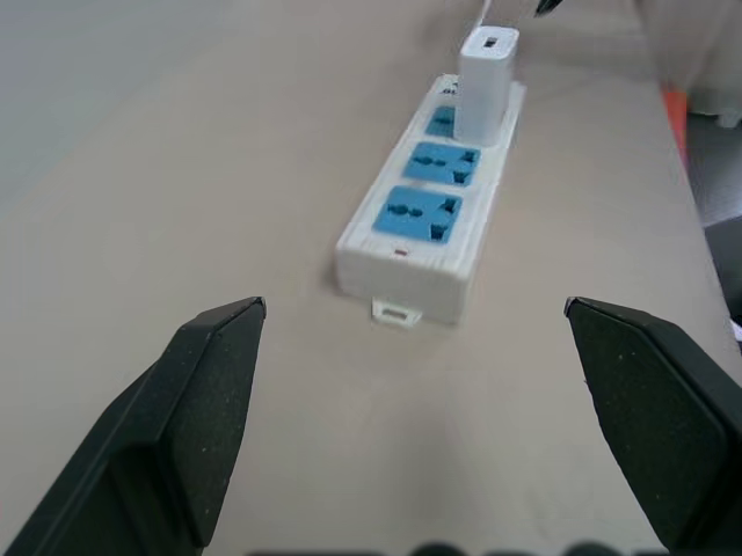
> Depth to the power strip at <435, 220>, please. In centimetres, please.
19.3 cm
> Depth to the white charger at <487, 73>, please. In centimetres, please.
20.5 cm
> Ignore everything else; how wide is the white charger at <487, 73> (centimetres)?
2.4 cm
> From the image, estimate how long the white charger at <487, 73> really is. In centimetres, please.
5.4 cm
